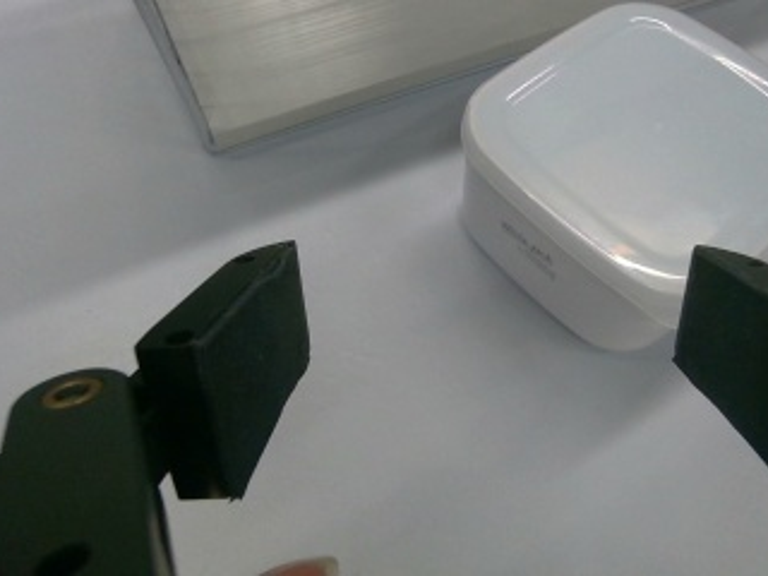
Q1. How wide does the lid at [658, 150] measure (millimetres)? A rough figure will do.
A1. 110 millimeters

